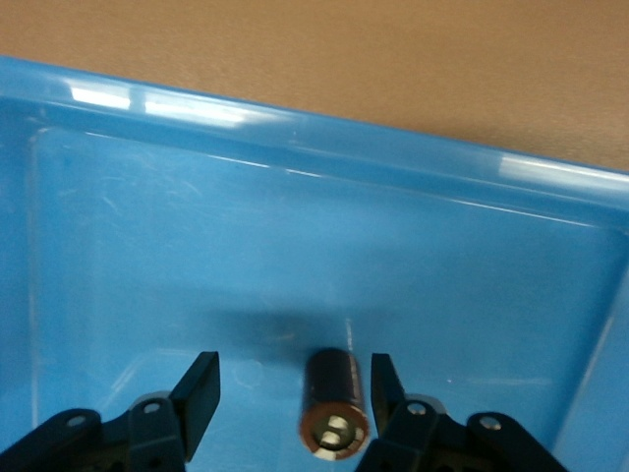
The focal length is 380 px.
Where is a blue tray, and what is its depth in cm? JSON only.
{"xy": [178, 223], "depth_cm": 17.8}
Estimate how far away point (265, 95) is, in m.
0.16
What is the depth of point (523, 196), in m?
0.16
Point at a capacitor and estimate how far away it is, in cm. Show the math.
Location: (332, 425)
Endpoints: (303, 404), (363, 404)
Size in the image = 363 − 303 = 60 px
Actual size ≈ 2.4 cm
Distance = focal length × actual size / size in the image = 380 × 2.4 / 60 = 15.2 cm
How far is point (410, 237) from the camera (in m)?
0.18
